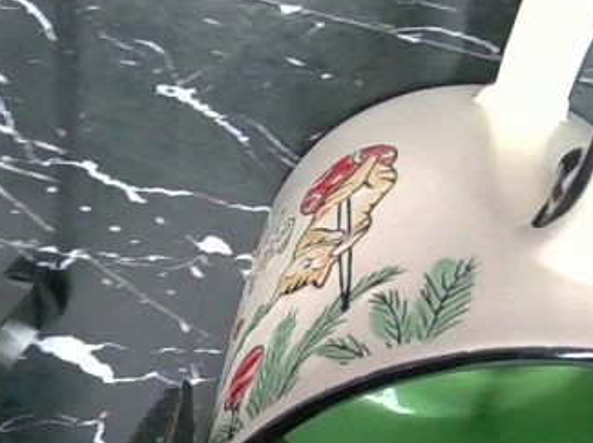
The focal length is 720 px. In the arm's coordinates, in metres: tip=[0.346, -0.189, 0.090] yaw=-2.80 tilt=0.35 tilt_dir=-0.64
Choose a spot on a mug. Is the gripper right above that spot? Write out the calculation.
Mug: pixel (440, 261)
Going straight down, the gripper lands at: (268, 248)
Offset right in the image ≈ 0.037 m
Offset up in the image ≈ 0.050 m
Image right, in the arm's axes = (cos(yaw), sin(yaw)) = (cos(-2.80), sin(-2.80)) = (-0.942, -0.335)
Image up, in the arm's axes = (-sin(yaw), cos(yaw)) = (0.335, -0.942)
Move = offset right × image right + offset up × image up = 0.037 × (-0.942, -0.335) + 0.050 × (0.335, -0.942) = (-0.018, -0.059) m
Target = tip + move = (0.346, -0.189) + (-0.018, -0.059) = (0.328, -0.248) m
Distance to move = √((-0.018)² + (-0.059)²) = 0.062 m
Lined up (within 0.02 m)? 0.062 ≥ 0.02, so no
